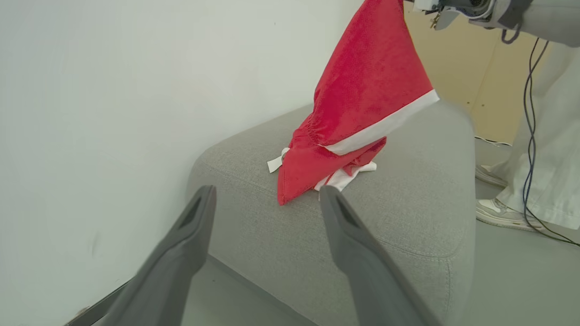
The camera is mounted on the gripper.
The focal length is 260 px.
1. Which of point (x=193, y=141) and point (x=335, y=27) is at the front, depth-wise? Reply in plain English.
Point (x=193, y=141) is closer.
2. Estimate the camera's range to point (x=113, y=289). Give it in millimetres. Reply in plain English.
562 mm, roughly.
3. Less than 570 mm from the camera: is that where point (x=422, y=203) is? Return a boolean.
true
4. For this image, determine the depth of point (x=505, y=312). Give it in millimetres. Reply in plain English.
The depth is 653 mm.
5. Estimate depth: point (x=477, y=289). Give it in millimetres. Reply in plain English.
About 708 mm from the camera.
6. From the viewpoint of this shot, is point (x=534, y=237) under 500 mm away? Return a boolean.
false
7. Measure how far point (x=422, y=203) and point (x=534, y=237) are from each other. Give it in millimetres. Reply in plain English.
I get 840 mm.
